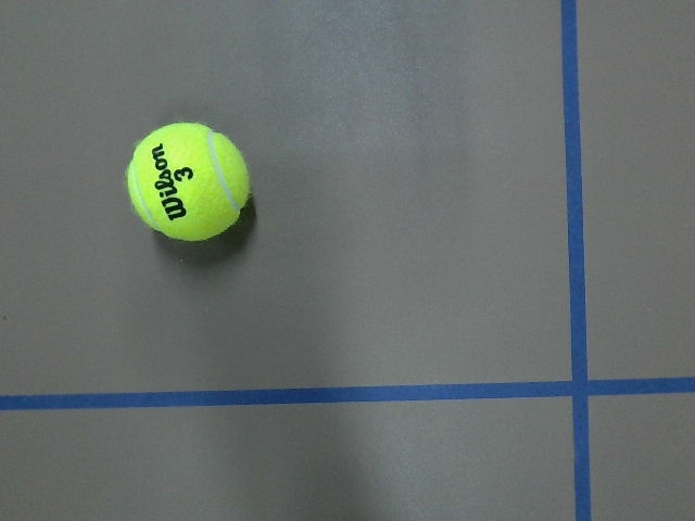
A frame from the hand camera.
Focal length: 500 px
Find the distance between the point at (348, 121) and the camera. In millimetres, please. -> 330 millimetres
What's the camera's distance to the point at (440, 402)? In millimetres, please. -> 330 millimetres
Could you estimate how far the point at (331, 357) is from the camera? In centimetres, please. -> 33 centimetres
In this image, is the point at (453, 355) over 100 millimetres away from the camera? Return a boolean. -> True
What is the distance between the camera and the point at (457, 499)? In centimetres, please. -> 33 centimetres
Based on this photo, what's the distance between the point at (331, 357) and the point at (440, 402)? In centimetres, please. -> 8 centimetres
